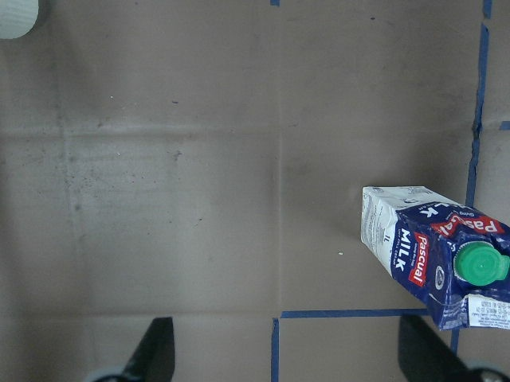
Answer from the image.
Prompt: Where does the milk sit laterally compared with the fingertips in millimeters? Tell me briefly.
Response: Best guess: 125 mm right.

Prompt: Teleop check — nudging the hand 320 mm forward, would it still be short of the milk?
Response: No.

